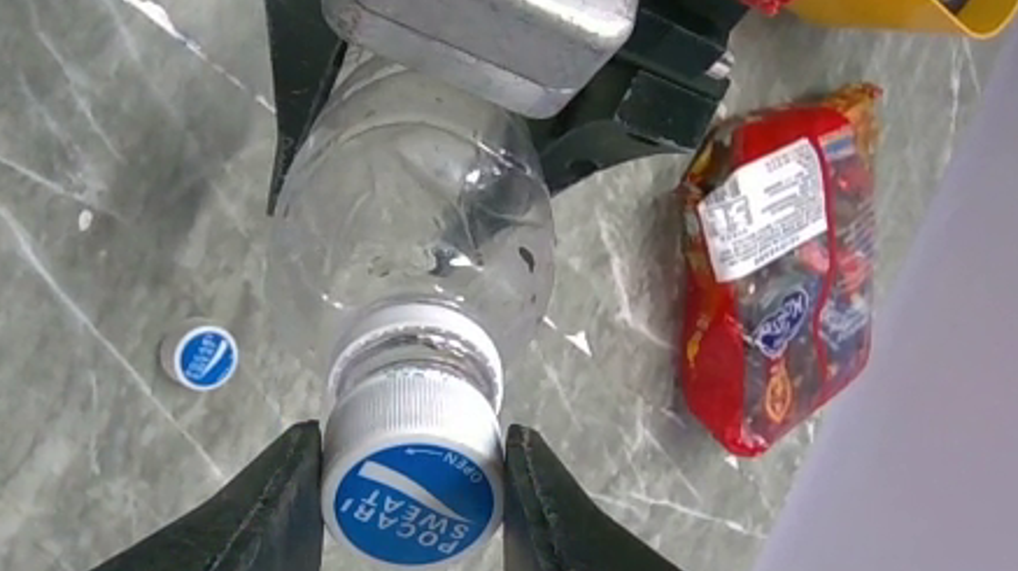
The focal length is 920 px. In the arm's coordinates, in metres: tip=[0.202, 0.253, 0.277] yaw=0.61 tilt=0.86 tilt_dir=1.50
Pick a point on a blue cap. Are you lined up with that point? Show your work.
Blue cap: at (411, 504)
Spot straight below the gripper: (410, 448)
Offset right in the picture ~ -0.010 m
Offset up in the picture ~ -0.002 m
Picture right, in the arm's axes = (cos(yaw), sin(yaw)) = (cos(0.61), sin(0.61)) = (0.820, 0.573)
Picture up, in the arm's axes = (-sin(yaw), cos(yaw)) = (-0.573, 0.820)
Move = offset right * picture right + offset up * picture up = -0.010 * (0.820, 0.573) + (-0.002) * (-0.573, 0.820) = (-0.007, -0.007) m
Target = tip + move = (0.202, 0.253) + (-0.007, -0.007) = (0.195, 0.246) m
Length of the move = sqrt((-0.007)**2 + (-0.007)**2) = 0.010 m
Lined up (within 0.02 m)? 0.010 < 0.02, so yes
